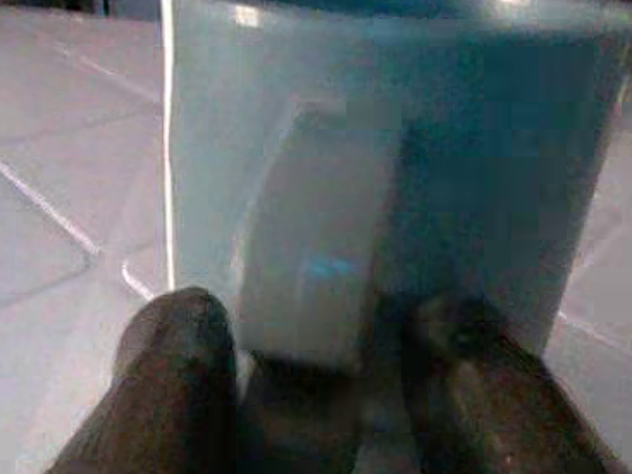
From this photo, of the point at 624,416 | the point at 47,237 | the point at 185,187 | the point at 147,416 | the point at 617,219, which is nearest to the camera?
the point at 147,416

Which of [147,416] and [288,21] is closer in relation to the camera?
[147,416]

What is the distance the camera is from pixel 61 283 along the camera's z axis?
0.612 feet

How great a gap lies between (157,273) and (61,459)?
0.136 m

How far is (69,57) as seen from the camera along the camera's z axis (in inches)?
16.04

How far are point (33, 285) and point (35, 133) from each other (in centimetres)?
12.6

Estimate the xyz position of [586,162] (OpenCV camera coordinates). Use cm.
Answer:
(3.7, -1.0, 9.9)

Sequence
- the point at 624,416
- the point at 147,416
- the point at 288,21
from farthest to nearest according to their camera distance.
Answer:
the point at 624,416, the point at 288,21, the point at 147,416

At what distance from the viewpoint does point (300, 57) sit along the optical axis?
0.285 ft

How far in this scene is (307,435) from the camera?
0.079 metres

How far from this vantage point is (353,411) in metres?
0.082

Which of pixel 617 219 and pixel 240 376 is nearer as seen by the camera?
pixel 240 376

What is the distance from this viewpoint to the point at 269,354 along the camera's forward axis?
0.081 metres

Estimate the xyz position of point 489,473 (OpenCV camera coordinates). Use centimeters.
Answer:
(1.6, 2.2, 6.5)

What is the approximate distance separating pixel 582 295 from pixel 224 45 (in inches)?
6.66

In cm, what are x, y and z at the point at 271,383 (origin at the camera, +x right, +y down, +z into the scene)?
(-0.5, 1.7, 8.2)

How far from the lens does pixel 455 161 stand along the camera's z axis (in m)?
0.083

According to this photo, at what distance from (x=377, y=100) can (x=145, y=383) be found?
43 millimetres

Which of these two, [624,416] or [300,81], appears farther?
[624,416]

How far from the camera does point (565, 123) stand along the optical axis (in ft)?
0.294

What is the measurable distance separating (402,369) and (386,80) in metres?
0.037

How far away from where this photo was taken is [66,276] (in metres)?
0.190

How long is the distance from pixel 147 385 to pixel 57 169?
0.680ft
